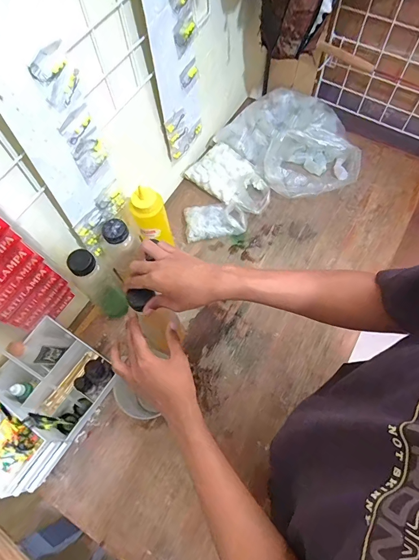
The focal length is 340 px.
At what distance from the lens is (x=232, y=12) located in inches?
26.13

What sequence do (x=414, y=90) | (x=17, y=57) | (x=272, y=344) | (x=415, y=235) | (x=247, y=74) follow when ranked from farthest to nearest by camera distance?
(x=415, y=235) → (x=247, y=74) → (x=414, y=90) → (x=272, y=344) → (x=17, y=57)

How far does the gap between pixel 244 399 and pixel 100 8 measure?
61.2 centimetres

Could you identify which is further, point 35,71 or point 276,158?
point 276,158

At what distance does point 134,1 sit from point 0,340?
51.7 centimetres

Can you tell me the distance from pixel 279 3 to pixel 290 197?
0.353m

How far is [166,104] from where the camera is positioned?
60.0cm

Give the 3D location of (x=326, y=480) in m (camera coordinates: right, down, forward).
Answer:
(0.104, 0.178, 0.305)

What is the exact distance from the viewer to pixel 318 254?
72.2cm

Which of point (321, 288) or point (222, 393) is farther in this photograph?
point (222, 393)

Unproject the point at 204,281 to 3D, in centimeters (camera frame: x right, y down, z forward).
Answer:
(-0.7, 0.2, 44.0)

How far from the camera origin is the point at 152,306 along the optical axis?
0.489 m

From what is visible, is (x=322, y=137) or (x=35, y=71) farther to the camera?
(x=322, y=137)

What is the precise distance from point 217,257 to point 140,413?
341mm

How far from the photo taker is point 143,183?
3.643ft

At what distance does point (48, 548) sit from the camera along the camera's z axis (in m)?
0.580

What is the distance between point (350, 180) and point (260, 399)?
509mm

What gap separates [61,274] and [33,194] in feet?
0.457

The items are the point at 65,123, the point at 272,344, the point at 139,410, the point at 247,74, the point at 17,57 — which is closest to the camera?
the point at 17,57

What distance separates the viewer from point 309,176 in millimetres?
773

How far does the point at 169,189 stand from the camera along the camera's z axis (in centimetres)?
113.5

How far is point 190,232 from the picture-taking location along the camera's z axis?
737mm

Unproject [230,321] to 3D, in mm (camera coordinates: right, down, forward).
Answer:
(42, 82, 677)
